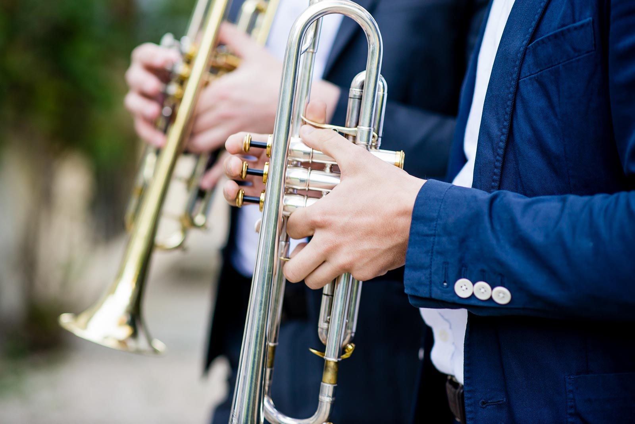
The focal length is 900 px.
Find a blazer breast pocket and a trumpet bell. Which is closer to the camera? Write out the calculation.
Blazer breast pocket: pixel (558, 47), depth ≈ 69.5 cm
Trumpet bell: pixel (113, 327), depth ≈ 109.7 cm
Comparison: 69.5 < 109.7
Closer: blazer breast pocket
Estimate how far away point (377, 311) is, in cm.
113.1
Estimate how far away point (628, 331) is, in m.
0.692
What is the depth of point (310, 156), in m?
0.736
